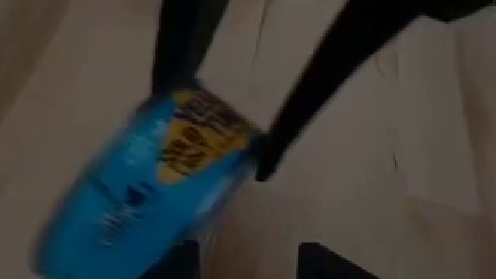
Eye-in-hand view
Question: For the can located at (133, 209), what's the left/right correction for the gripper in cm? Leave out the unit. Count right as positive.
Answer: -3.0

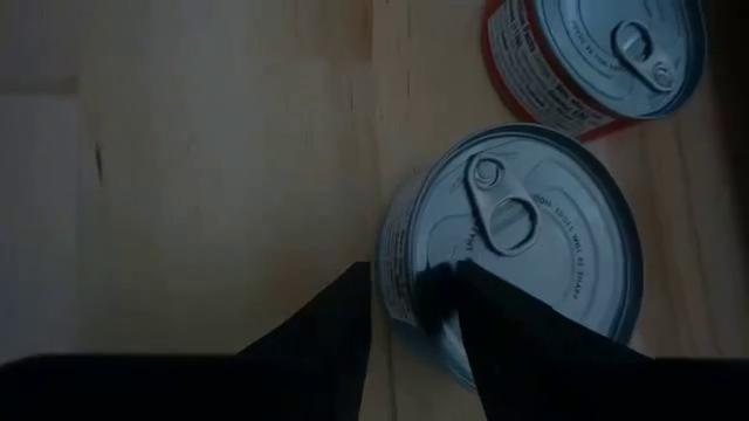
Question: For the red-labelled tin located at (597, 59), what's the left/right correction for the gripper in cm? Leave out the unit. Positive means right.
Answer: +6.9

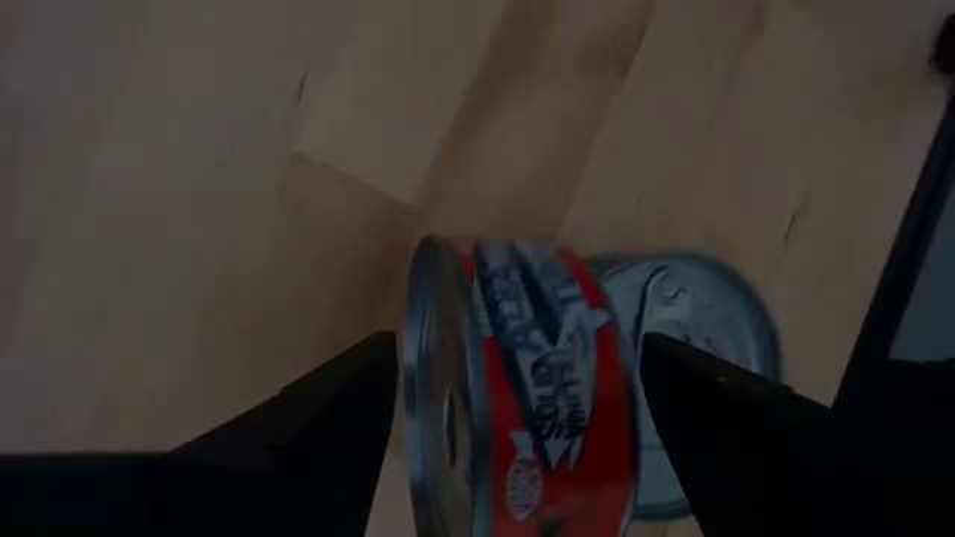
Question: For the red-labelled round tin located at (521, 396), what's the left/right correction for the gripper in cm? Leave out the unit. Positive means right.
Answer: -0.3

